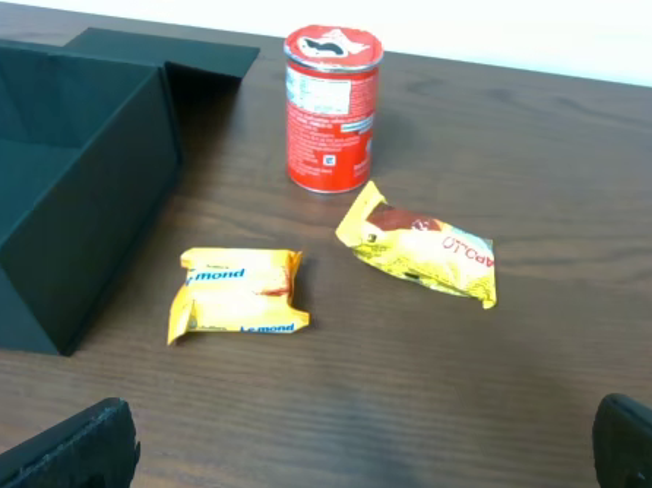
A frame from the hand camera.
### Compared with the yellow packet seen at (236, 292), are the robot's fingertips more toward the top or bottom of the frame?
Bottom.

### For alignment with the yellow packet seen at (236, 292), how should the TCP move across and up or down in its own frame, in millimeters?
67 millimeters to the left, 53 millimeters down.

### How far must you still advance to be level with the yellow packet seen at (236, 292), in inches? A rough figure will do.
6 inches.

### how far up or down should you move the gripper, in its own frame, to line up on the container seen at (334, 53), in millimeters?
66 millimeters up.

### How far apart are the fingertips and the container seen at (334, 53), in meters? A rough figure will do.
0.27 meters.

